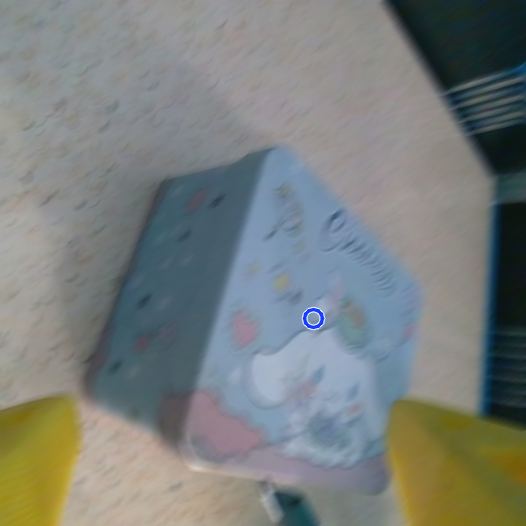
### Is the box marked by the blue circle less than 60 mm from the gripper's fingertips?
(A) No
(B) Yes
A

